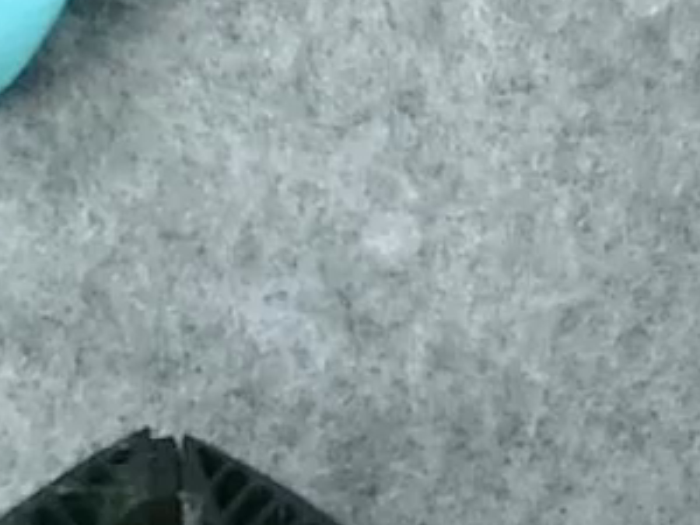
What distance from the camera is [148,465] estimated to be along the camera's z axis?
0.412 feet

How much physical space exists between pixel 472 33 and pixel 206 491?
0.083m

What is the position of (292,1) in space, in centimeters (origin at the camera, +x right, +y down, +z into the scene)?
(-0.9, -3.9, 16.2)

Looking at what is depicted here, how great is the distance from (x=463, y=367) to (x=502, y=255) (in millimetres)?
18

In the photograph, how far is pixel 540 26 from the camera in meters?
0.169

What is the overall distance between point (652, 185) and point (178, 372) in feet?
0.258

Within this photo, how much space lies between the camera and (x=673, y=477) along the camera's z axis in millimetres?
168

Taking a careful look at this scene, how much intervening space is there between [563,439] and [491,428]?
0.45 inches

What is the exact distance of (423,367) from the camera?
161 mm

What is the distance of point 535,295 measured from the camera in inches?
6.53

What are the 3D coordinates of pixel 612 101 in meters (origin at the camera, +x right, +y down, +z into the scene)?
(0.040, -0.025, 0.171)

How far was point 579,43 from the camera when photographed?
17.0cm

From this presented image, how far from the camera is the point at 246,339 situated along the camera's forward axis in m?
0.156

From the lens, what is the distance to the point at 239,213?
15.8cm

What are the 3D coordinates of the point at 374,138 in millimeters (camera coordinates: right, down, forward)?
(4, -19, 162)

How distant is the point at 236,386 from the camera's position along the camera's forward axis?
0.509 ft

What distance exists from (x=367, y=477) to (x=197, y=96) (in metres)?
0.062

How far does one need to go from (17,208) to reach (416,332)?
62 millimetres
